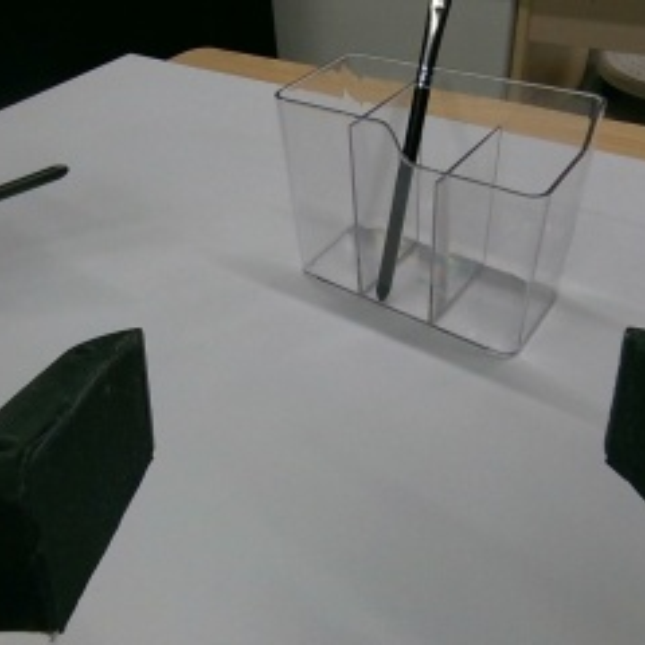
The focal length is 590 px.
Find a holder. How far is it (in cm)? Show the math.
Pixel: (506, 133)
Edge pixels: (389, 306), (447, 72)
Apparent size = sqrt((447 - 389)^2 + (306 - 72)^2) = 241 px
Physical size: about 11.3 cm
Depth = focal length * physical size / apparent size = 590 * 11.3 / 241 = 27.7 cm
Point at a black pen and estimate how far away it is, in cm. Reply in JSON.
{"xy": [412, 122], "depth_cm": 27.0}
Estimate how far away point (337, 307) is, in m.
0.30
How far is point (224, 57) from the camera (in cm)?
66.2
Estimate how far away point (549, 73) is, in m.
1.60
